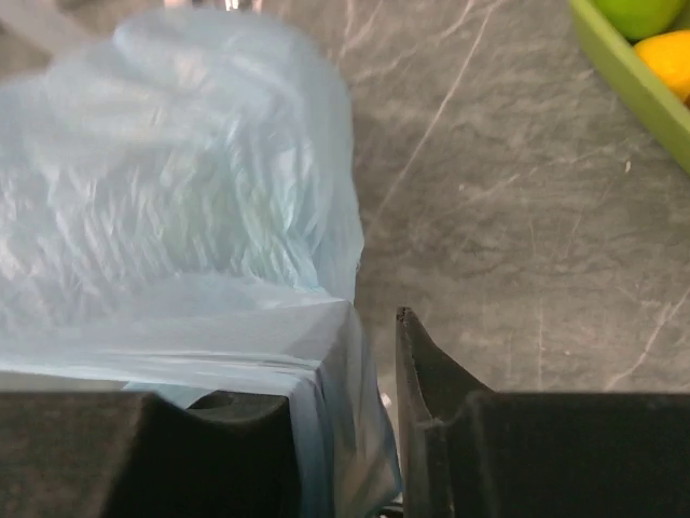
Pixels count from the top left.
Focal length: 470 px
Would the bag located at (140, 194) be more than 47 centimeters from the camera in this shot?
no
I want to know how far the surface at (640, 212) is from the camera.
33.5 centimeters
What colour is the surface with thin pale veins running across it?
Brownish grey
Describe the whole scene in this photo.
A gripper with dark jaws is at the bottom of the view, with a thin, pale blue plastic bag at its left jaw. Behind it is a brownish-grey surface with pale veins. In the top right corner, part of a green container holds a green item and a yellow-orange one.
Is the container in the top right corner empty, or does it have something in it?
It has something in it.
